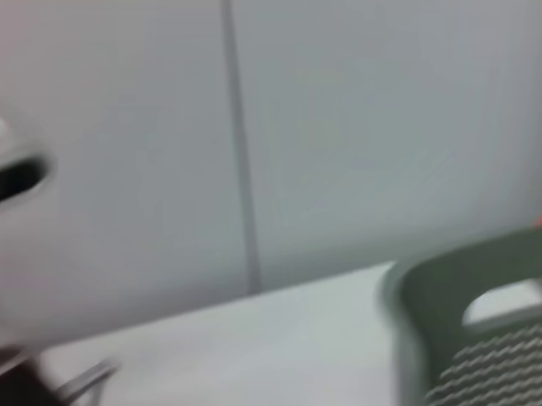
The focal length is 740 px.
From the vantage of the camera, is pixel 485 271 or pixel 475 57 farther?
pixel 475 57

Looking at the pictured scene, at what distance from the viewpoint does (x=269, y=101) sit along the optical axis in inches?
25.98

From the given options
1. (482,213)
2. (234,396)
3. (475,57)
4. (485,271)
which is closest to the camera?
(485,271)

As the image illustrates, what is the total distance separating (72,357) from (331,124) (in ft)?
1.029

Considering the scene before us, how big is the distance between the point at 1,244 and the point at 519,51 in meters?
0.506

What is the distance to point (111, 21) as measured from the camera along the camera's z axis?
1.930 ft

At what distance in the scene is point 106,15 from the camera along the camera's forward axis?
1.919 ft

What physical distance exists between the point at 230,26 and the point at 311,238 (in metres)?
0.237

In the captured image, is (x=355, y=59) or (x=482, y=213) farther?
(x=482, y=213)

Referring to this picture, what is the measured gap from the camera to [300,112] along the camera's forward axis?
674 mm

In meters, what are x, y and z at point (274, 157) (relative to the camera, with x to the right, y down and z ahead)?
(0.003, -0.042, 0.690)

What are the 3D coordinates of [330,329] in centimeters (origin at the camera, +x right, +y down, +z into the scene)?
(5.4, 11.6, 67.1)

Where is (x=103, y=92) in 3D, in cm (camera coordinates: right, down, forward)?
(-13.6, -9.0, 61.4)

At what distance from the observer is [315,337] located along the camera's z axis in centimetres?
66.4

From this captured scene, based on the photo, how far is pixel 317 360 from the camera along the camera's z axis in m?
0.637

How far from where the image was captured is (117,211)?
670 mm

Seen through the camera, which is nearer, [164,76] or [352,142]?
[164,76]

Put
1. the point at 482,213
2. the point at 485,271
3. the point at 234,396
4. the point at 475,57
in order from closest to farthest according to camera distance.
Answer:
1. the point at 485,271
2. the point at 234,396
3. the point at 475,57
4. the point at 482,213

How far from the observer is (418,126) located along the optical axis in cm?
71.6

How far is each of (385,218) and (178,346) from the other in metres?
0.247

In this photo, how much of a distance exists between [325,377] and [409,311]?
214mm

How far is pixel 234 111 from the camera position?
655mm

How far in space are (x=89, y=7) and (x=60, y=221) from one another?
18.9 centimetres
